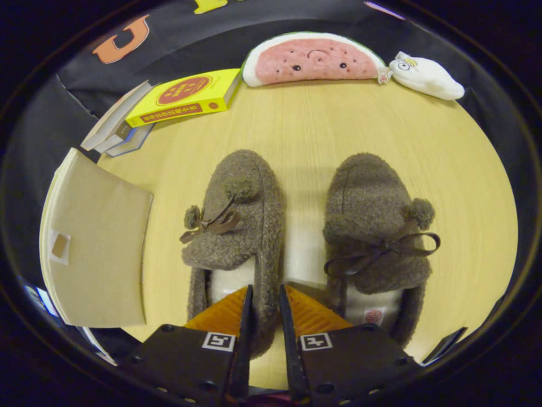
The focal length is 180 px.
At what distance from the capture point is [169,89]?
320mm

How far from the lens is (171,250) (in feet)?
0.702

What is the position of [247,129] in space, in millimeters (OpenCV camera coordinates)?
(-38, -138, 271)

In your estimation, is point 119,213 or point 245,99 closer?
point 119,213

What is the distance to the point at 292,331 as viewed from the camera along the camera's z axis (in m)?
0.072

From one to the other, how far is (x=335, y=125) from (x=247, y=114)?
15.6 centimetres

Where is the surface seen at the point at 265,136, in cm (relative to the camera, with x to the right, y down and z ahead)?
(-0.9, -11.5, 25.6)

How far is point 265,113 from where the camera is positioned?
0.920 ft

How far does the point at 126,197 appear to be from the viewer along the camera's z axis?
20.4 centimetres

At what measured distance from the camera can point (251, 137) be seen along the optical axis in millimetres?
261

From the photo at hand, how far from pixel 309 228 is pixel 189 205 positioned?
0.531 feet

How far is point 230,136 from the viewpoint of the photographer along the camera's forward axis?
0.893 feet

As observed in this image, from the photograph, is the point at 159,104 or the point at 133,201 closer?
the point at 133,201

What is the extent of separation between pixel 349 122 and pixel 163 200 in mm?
321

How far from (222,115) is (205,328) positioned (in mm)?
365

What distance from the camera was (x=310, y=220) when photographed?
193 millimetres

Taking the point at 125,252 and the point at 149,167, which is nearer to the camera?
the point at 125,252

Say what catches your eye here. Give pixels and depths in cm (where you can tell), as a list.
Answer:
- yellow book (186, 96): 29.2 cm
- white plush toy (427, 76)
- light wooden tabletop (459, 169)
- watermelon plush (313, 59)
- tan storage box (98, 243)
